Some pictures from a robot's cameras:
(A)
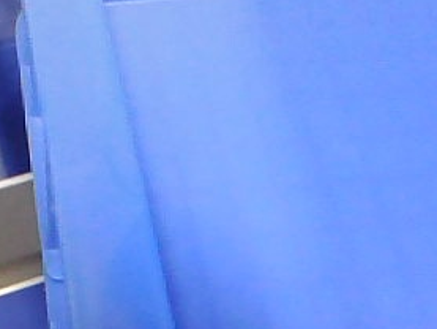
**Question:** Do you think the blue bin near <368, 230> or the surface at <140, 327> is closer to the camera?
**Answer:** the surface at <140, 327>

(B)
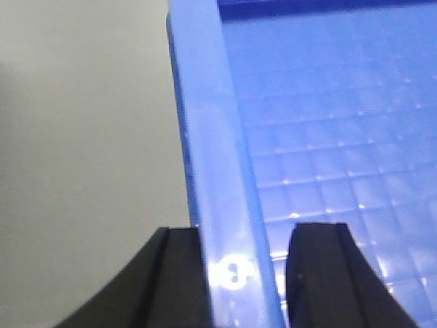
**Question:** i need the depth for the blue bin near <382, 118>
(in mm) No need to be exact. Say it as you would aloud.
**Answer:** three hundred twenty-seven millimetres

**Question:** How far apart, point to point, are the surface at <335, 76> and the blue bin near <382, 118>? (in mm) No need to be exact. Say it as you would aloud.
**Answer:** forty-four millimetres

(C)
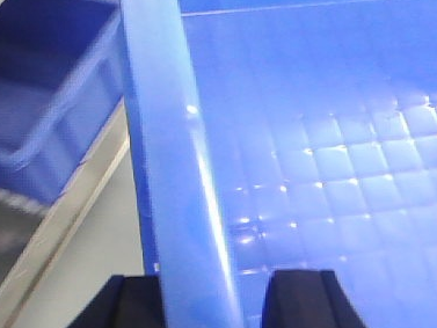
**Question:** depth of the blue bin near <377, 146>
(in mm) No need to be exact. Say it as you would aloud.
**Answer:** three hundred twenty-seven millimetres

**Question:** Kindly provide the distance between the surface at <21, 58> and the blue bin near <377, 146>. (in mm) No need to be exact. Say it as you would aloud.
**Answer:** nine hundred sixty-three millimetres

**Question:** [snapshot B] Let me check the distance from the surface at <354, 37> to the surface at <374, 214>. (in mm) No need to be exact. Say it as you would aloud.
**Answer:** one hundred forty-one millimetres

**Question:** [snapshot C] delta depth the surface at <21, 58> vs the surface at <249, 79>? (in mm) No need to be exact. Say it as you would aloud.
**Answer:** seven hundred seventy-five millimetres

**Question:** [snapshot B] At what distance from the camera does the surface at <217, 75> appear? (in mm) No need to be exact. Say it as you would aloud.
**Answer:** one hundred thirty-five millimetres

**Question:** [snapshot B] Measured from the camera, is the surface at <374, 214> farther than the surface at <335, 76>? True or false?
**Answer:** false

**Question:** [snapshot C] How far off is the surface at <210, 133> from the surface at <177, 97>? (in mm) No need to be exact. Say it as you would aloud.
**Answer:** two hundred seventy millimetres

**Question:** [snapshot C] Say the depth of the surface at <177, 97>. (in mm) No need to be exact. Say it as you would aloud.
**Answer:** one hundred twenty-seven millimetres

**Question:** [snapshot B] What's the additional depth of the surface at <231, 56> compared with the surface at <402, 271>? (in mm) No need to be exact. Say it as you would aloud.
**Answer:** fifty-three millimetres

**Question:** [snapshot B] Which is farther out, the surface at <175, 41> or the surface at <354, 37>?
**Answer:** the surface at <354, 37>

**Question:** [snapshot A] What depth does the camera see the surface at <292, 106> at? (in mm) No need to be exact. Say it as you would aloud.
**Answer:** three hundred fifty-six millimetres

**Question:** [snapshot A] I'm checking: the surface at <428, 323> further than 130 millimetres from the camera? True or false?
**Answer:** true

